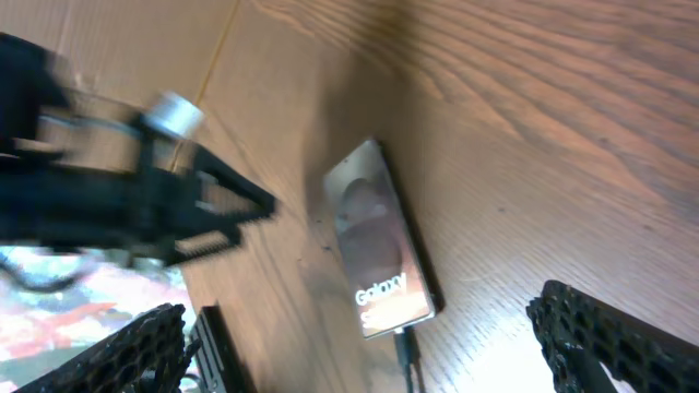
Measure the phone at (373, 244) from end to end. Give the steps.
Real size ≈ 15.7 cm
Edges: (345, 159), (401, 327)
Size in pixels = √((401 − 345)² + (327 − 159)²) = 177 px
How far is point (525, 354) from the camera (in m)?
0.21
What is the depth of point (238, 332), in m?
0.45
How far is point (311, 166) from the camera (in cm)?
39.4
